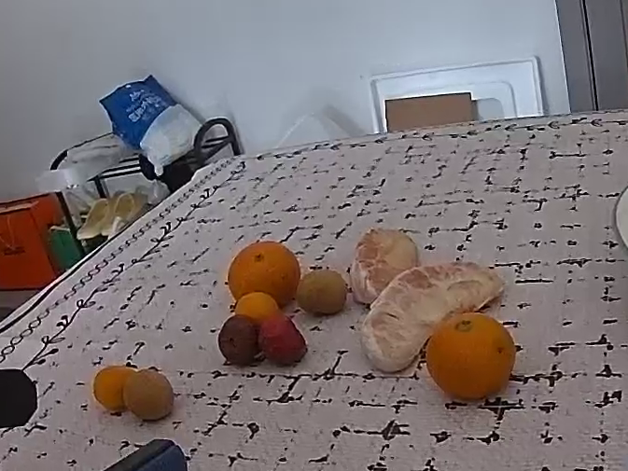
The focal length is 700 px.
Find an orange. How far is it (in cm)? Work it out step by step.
Location: (470, 353)
Edge pixels: (427, 342), (511, 370)
Size in the image = √((511 - 427)² + (370 - 342)²) = 89 px
True size ≈ 3.8 cm
Distance = focal length × true size / size in the image = 700 × 3.8 / 89 = 29.9 cm
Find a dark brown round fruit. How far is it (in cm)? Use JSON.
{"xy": [237, 335], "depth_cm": 35.3}
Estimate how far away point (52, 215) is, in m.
2.25
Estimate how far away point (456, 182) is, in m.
0.51
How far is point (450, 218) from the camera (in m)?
0.45
